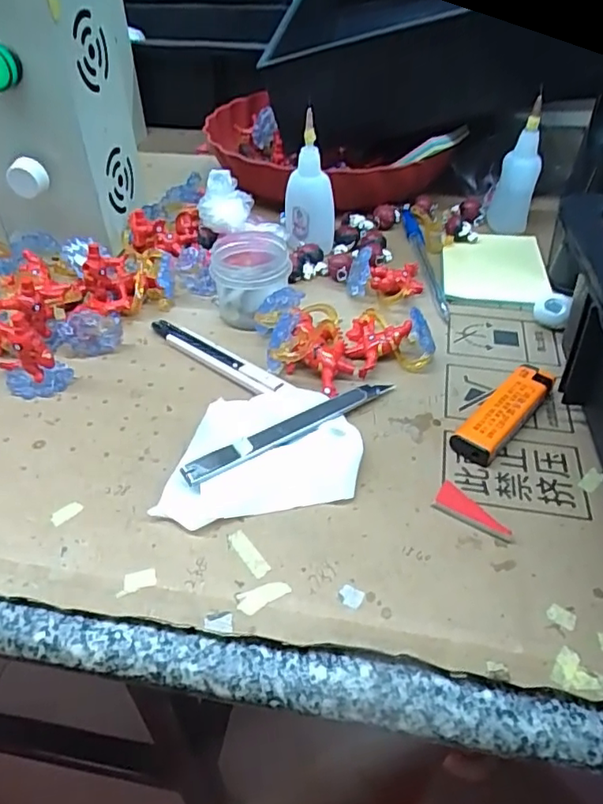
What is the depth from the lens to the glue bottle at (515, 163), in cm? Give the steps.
Edges: (540, 87), (502, 234)
Real span parallel to the image plane ≈ 12.4 cm
Apparent span = √((540 − 502)² + (234 − 87)²) = 152 px
Focal length ≈ 580 px
Distance from the camera = focal length × real span ÷ apparent span = 580 × 12.4 ÷ 152 = 47.3 cm
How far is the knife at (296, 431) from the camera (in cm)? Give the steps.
Edges: (184, 479), (383, 384)
Real span parallel to the image plane ≈ 12.0 cm
Apparent span = √((383 − 184)² + (479 − 384)²) = 221 px
Distance from the camera = focal length × real span ÷ apparent span = 580 × 12.0 ÷ 221 = 31.5 cm
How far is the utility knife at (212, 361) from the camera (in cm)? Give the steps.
Edges: (151, 324), (276, 391)
Real span parallel to the image plane ≈ 9.1 cm
Apparent span = √((276 − 151)² + (391 − 324)²) = 142 px
Distance from the camera = focal length × real span ÷ apparent span = 580 × 9.1 ÷ 142 = 37.2 cm
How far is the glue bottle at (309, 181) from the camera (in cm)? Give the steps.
Edges: (310, 106), (310, 244)
Real span parallel to the image plane ≈ 10.5 cm
Apparent span = 244 − 106 = 138 px
Distance from the camera = focal length × real span ÷ apparent span = 580 × 10.5 ÷ 138 = 44.1 cm
